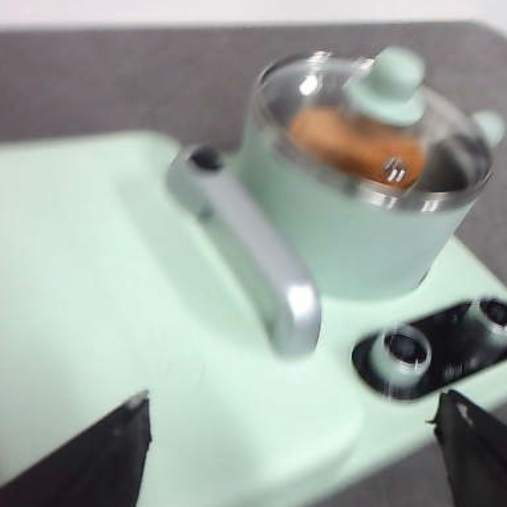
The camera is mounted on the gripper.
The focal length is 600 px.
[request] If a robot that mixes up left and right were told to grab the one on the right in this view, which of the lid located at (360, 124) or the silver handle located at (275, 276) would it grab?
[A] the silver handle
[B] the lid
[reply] A
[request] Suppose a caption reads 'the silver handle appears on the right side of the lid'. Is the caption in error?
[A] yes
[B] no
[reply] A
